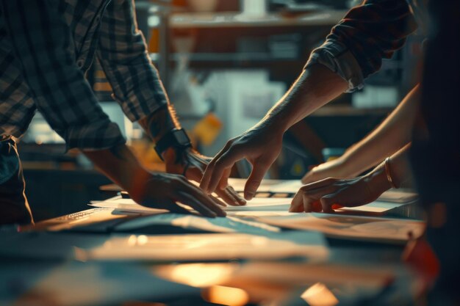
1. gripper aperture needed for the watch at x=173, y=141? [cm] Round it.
Approx. 5 cm.
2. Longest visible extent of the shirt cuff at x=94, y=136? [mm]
Approx. 115 mm.
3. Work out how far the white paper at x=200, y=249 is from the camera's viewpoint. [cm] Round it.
Approx. 123 cm.
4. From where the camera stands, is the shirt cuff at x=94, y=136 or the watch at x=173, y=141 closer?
The shirt cuff.
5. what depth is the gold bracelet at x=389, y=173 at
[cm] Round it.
Approx. 163 cm.
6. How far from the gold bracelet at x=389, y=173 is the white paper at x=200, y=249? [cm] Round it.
Approx. 55 cm.
